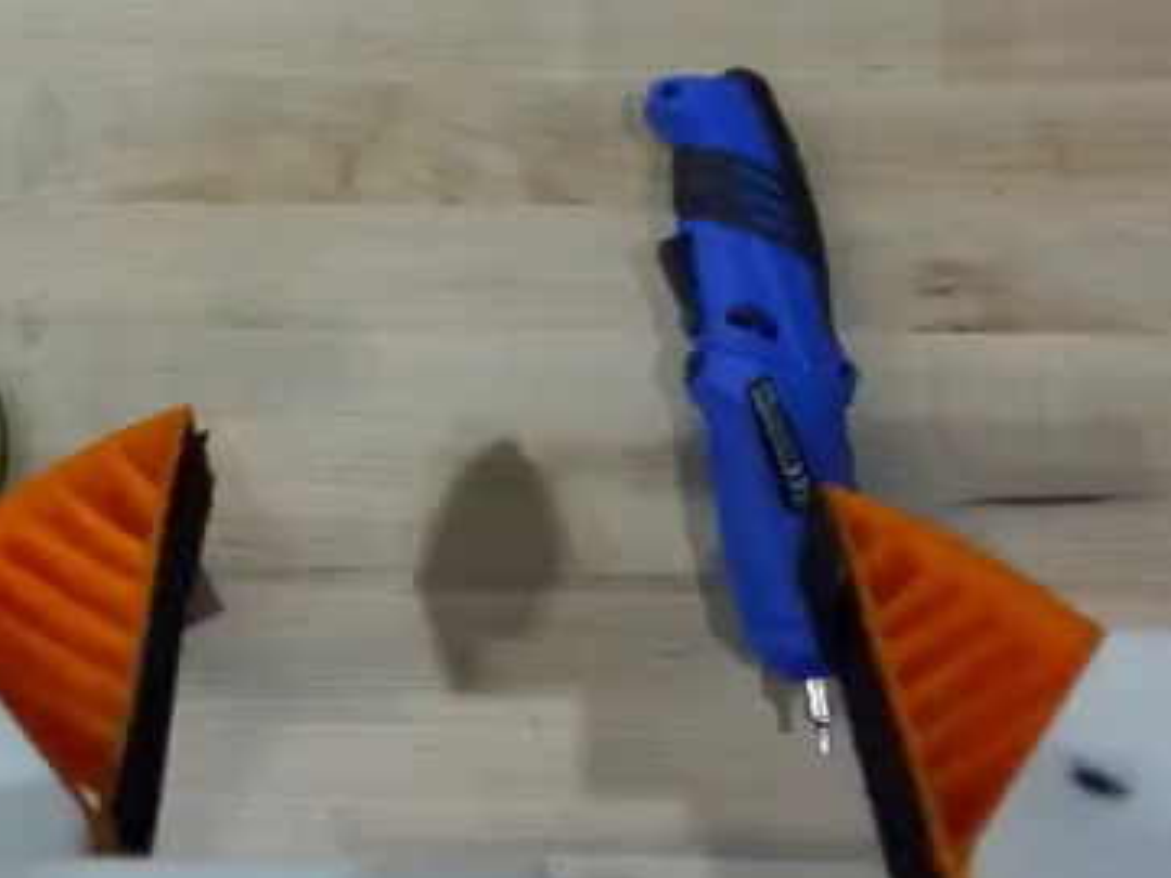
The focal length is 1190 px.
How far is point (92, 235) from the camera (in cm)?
43.5
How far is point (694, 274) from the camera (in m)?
0.394
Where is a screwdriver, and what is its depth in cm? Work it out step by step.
Position in the image: (753, 356)
Opposite edges: (691, 396), (850, 363)
Size in the image = sqrt((850 - 691)^2 + (396 - 363)^2) = 162 px
Actual size ≈ 5.4 cm
Distance = focal length * actual size / size in the image = 1190 * 5.4 / 162 = 39.7 cm
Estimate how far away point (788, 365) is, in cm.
38.0
